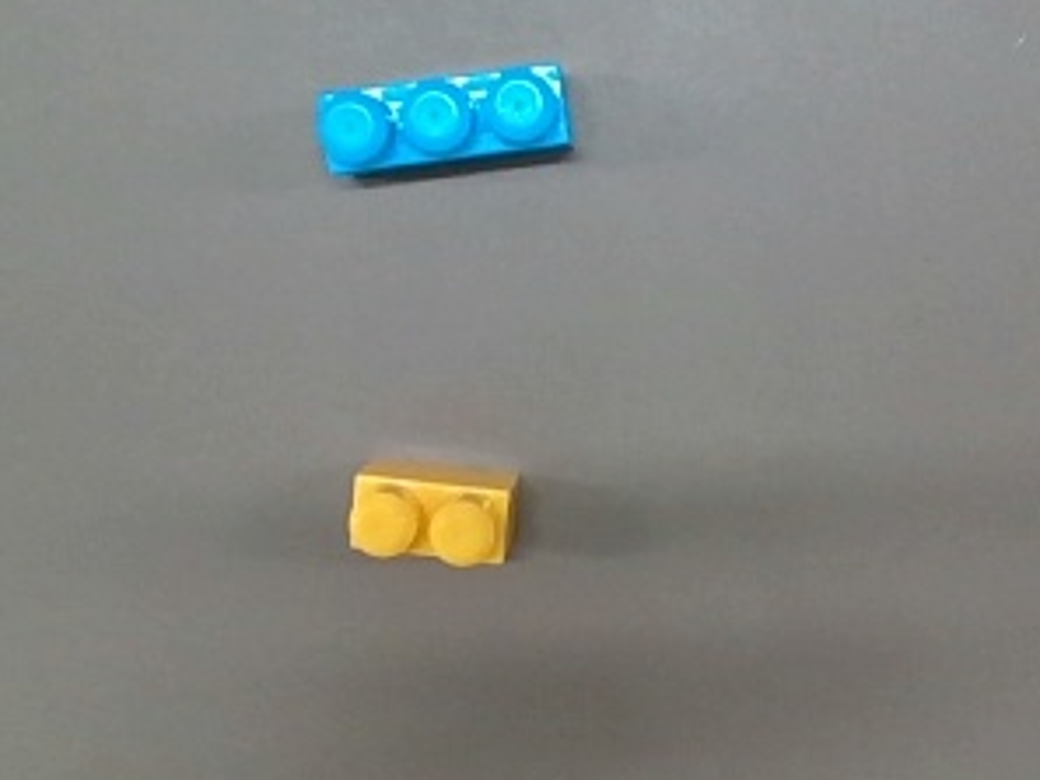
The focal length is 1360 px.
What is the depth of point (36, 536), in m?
0.583
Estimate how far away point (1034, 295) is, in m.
0.572
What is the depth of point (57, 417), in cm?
57.5
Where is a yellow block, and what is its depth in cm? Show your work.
Pixel: (428, 508)
Opposite edges: (351, 505), (512, 521)
Span in the image = √((512 - 351)² + (521 - 505)²) = 162 px
True span ≈ 6.3 cm
Depth = focal length · true span / span in the image = 1360 · 6.3 / 162 = 52.9 cm
